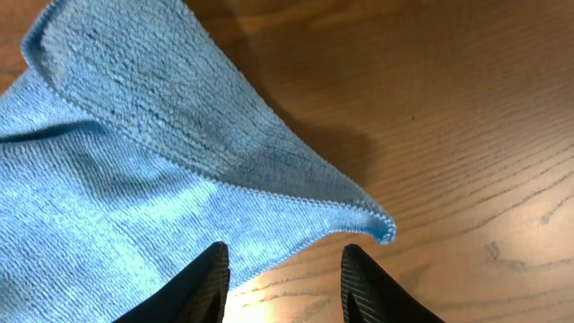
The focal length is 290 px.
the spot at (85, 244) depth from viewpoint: 16.4 cm.
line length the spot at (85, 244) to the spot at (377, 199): 18.2 cm.
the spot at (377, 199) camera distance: 20.1 cm.
